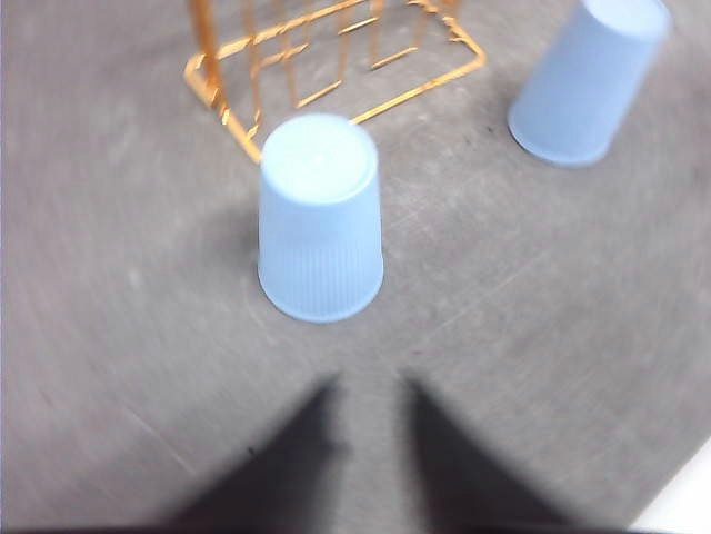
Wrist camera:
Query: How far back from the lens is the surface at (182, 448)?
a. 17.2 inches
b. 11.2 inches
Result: b. 11.2 inches
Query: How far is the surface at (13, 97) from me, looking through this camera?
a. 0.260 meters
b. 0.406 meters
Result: b. 0.406 meters
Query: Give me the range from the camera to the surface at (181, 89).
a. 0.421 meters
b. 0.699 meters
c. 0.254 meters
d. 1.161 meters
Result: a. 0.421 meters
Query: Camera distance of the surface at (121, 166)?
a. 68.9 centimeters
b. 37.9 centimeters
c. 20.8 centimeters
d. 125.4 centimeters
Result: b. 37.9 centimeters
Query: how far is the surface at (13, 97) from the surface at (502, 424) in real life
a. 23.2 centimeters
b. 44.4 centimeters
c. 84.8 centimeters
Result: b. 44.4 centimeters
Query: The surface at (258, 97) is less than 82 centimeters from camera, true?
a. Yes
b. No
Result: a. Yes
